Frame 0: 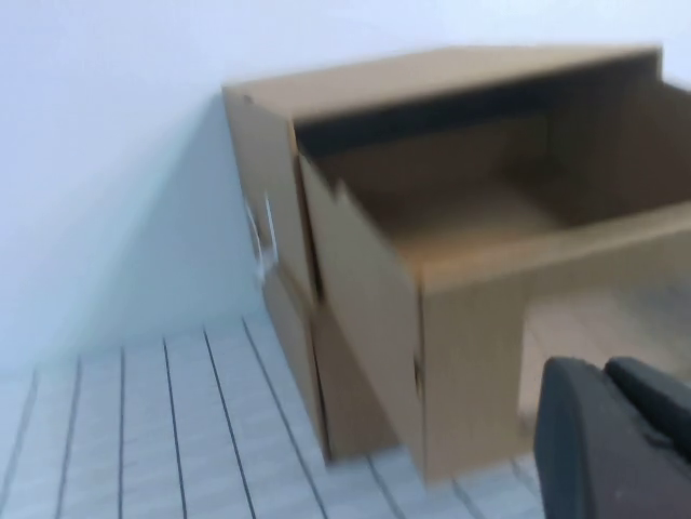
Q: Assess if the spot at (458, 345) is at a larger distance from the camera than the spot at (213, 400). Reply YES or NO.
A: NO
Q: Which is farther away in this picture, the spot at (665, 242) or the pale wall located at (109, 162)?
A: The pale wall located at (109, 162)
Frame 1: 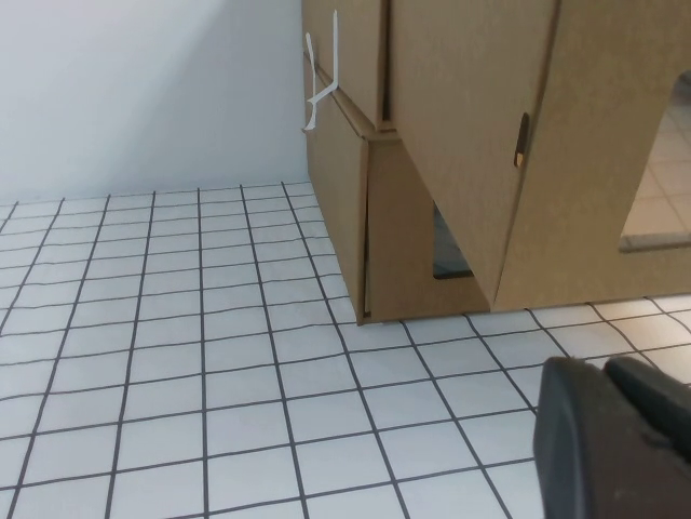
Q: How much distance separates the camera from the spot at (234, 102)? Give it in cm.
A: 64.4 cm
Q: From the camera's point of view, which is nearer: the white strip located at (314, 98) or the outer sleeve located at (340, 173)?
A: The outer sleeve
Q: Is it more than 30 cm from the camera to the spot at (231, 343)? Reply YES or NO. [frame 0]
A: YES
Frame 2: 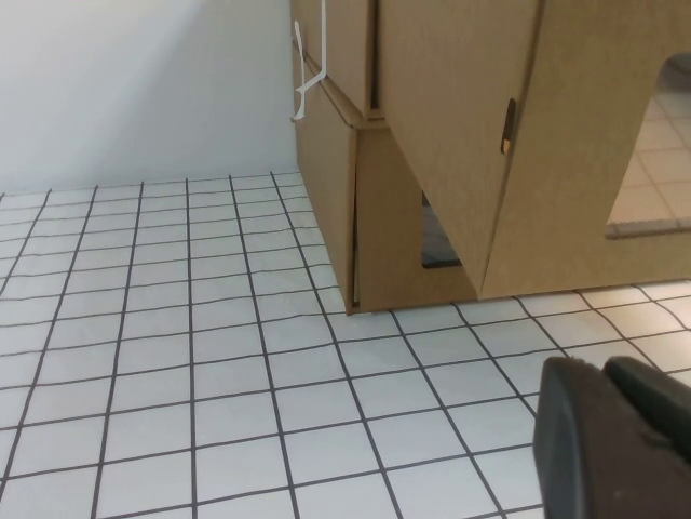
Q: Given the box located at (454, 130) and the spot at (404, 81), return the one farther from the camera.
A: The spot at (404, 81)
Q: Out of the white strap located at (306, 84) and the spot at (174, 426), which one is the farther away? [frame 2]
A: The white strap located at (306, 84)
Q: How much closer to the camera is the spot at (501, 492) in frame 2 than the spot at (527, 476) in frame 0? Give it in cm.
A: 13.1 cm
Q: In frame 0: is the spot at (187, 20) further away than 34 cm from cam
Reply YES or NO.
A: YES
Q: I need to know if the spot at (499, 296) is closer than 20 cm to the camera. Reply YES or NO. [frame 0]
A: NO
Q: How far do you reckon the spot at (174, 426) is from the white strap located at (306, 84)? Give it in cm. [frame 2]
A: 30.9 cm
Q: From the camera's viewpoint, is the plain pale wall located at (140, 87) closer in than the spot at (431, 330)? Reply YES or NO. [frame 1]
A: NO
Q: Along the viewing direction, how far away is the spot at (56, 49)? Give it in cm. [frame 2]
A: 58.9 cm
